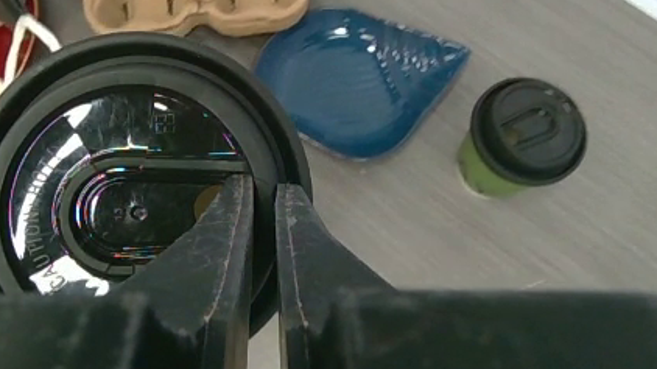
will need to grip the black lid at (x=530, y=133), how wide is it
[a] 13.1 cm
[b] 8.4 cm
b
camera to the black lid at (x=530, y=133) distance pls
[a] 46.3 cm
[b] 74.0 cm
a
